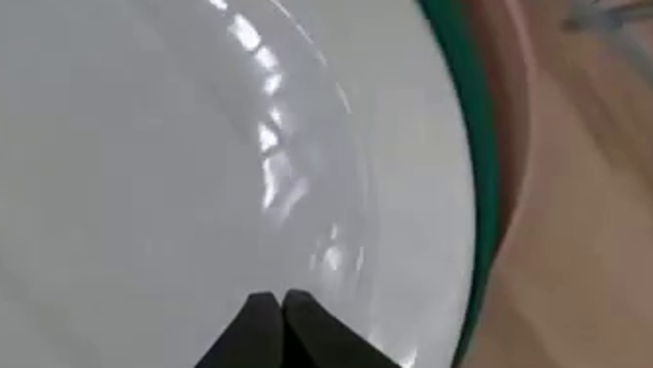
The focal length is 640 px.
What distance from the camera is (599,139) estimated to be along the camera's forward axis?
0.807 feet

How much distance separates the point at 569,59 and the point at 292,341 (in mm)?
191

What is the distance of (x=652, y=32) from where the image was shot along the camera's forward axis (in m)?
0.242

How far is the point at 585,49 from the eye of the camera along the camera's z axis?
0.242 m

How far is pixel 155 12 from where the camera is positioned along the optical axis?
0.565 feet

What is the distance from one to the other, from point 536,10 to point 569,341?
0.402ft

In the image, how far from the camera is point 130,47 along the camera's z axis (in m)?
0.171

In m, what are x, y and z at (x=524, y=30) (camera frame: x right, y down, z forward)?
(0.068, -0.054, 0.239)

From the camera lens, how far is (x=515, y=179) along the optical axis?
0.807 ft

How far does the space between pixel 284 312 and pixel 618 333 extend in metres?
0.203

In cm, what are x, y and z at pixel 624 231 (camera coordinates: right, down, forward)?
(10.7, 1.8, 25.1)

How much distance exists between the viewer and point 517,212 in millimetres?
248

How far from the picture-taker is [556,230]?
249mm

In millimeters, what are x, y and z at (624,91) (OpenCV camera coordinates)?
(103, -32, 244)

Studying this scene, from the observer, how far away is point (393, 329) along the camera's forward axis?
174mm

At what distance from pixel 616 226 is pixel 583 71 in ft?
0.189
